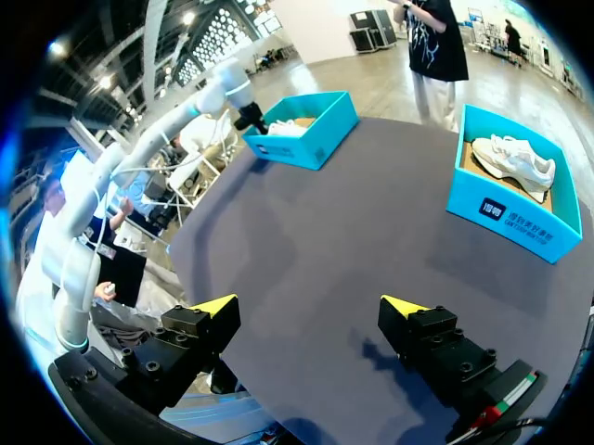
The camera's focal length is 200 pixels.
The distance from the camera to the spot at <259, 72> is 597 cm.
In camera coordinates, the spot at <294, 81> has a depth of 386 cm.
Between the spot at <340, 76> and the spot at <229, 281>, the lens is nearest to the spot at <229, 281>.
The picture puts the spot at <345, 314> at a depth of 38 cm.
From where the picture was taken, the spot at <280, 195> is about 64 cm away.
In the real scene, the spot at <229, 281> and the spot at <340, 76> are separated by 416 cm, point to point.
